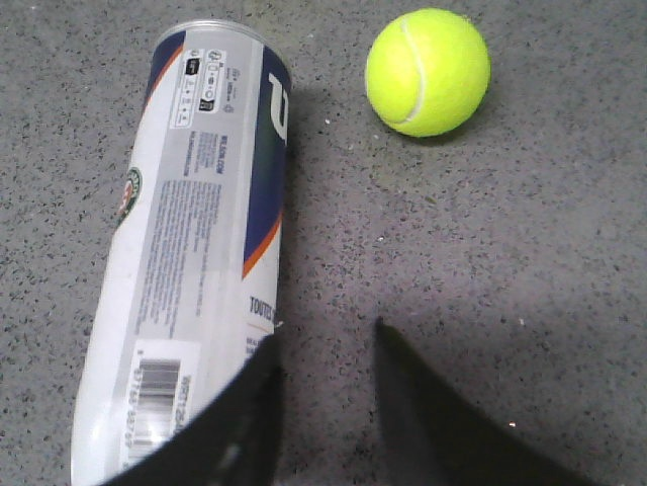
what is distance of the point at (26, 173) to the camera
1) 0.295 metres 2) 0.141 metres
1
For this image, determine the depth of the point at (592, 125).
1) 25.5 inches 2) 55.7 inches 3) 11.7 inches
3
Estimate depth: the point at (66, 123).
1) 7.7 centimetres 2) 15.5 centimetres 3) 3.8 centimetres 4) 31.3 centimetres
4
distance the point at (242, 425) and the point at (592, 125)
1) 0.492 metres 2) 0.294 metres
2
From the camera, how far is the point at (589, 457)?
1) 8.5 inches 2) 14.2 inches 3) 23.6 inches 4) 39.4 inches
1
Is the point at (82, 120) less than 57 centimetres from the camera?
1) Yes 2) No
1
